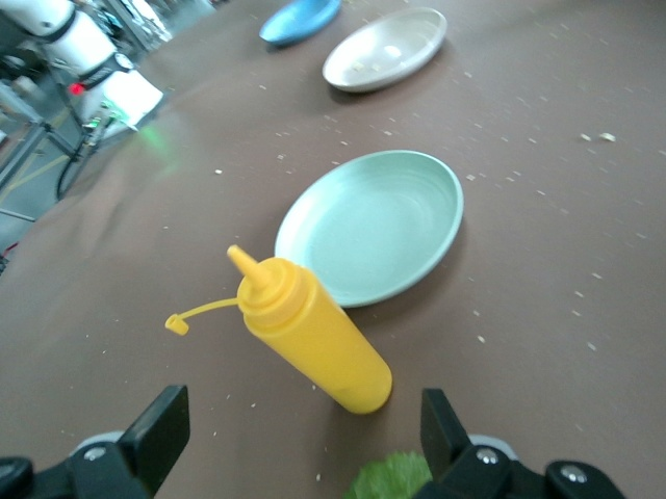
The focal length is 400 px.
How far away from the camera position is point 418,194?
415mm

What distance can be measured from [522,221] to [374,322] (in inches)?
6.20

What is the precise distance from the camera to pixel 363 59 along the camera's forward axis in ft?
2.159

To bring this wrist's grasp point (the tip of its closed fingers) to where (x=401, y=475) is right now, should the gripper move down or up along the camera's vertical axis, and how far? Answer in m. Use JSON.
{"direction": "down", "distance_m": 0.089}

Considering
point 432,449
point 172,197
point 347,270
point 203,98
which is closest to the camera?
point 432,449

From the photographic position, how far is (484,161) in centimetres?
41.5

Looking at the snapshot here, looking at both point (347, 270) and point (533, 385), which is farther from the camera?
point (347, 270)

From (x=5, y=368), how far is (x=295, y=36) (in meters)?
0.801

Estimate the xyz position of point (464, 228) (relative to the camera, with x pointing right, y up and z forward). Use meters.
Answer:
(0.120, 0.022, 0.375)

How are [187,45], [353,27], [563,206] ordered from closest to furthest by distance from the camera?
[563,206] → [353,27] → [187,45]

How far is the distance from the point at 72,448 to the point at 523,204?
0.518 metres

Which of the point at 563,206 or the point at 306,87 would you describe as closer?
the point at 563,206

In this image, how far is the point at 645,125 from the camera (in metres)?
0.356

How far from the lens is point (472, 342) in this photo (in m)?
0.306

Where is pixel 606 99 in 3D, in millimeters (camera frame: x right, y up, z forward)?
(268, 151, 395)

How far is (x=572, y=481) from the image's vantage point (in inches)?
3.63

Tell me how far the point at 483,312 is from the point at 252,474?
224 millimetres

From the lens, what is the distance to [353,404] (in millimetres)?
293

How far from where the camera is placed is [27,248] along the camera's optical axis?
0.825 m

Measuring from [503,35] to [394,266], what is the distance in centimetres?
39.2

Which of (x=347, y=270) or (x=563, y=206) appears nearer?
(x=563, y=206)

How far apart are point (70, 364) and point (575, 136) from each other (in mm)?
642

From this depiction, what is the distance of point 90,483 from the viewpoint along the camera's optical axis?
9.3 cm

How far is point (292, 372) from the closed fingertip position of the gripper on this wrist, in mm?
205

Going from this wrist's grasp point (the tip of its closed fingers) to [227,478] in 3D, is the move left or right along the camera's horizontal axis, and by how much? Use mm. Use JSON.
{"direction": "left", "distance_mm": 77}

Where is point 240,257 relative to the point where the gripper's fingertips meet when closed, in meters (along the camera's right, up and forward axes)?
(-0.037, 0.057, 0.039)

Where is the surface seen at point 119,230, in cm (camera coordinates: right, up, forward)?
(-37.5, 3.7, 69.4)
